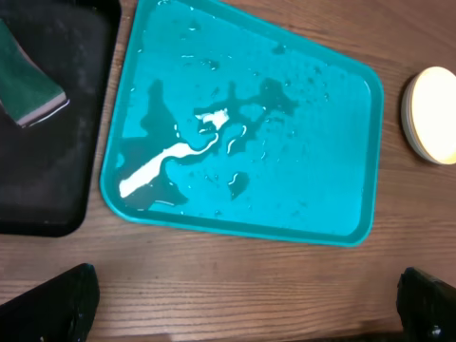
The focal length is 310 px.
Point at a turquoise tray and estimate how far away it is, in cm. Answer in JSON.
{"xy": [243, 151], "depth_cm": 42.9}
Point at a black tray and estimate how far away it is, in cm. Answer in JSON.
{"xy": [17, 169], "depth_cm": 31.8}
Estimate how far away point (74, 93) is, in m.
0.345
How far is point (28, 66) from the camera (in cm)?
30.5
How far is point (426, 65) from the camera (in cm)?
60.8
